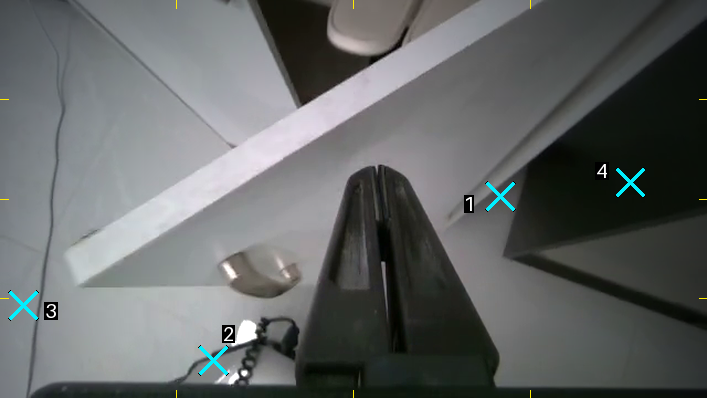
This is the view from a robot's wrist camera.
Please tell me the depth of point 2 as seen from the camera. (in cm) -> 97.5 centimeters
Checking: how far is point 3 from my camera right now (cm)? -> 104.7 centimeters
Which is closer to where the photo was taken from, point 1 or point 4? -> Point 4
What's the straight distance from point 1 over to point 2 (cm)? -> 92.1 centimeters
